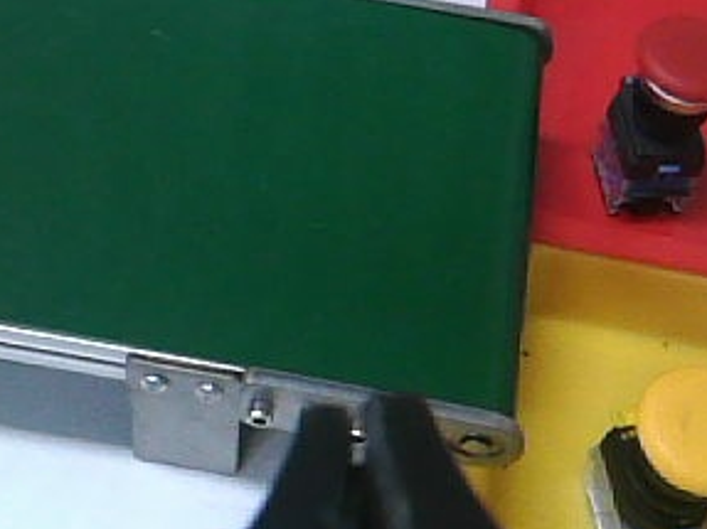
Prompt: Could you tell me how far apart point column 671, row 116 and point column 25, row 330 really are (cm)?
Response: Just about 22.6 centimetres.

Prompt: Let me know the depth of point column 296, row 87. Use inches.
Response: I'd say 15.6 inches.

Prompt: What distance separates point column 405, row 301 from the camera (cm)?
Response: Roughly 35.9 centimetres.

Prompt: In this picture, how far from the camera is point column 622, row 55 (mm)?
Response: The depth is 507 millimetres.

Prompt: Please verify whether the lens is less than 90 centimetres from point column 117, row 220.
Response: yes

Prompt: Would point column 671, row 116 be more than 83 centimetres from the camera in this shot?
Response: no

